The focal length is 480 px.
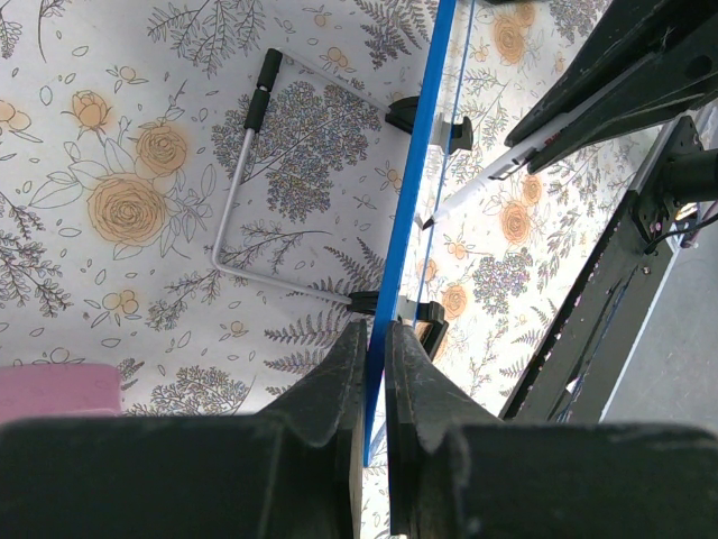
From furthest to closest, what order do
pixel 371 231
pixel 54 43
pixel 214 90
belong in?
pixel 371 231 → pixel 214 90 → pixel 54 43

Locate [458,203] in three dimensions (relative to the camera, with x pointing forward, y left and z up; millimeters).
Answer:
(231, -48, 32)

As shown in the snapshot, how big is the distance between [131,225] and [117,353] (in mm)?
72

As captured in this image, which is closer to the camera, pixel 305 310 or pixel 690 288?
pixel 305 310

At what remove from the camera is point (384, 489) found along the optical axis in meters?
0.370

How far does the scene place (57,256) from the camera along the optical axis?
26.2cm

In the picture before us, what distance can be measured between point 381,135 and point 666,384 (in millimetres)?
517

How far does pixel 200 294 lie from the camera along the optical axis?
29.9 cm

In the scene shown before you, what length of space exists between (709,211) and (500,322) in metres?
0.425

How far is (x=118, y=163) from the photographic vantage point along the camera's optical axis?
10.89 inches

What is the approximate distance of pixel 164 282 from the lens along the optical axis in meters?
0.289

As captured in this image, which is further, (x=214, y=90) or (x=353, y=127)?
(x=353, y=127)

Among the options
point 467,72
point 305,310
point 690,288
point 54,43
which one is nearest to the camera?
point 54,43

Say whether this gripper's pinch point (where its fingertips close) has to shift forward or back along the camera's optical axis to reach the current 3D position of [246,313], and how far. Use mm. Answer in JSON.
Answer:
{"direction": "forward", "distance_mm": 165}

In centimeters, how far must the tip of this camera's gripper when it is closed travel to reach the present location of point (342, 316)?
20.3

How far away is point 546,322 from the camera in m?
0.475

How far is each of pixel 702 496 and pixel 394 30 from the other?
1.313ft

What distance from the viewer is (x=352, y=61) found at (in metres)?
0.356

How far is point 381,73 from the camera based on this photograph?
369 millimetres

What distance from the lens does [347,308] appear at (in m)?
0.352

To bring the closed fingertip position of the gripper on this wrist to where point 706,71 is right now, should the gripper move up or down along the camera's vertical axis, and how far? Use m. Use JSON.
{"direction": "up", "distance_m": 0.091}

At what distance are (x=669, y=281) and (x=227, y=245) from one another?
1.881ft

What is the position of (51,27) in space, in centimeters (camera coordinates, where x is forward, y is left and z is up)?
(26.1, 16.0, 12.6)

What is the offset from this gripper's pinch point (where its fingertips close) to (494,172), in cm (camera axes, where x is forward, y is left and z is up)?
(7.3, -5.6, 6.6)

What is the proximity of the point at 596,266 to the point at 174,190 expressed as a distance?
0.438 meters

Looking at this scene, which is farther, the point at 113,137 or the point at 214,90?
the point at 214,90

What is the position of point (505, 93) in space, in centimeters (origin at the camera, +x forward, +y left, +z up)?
(44.3, -13.7, 16.4)
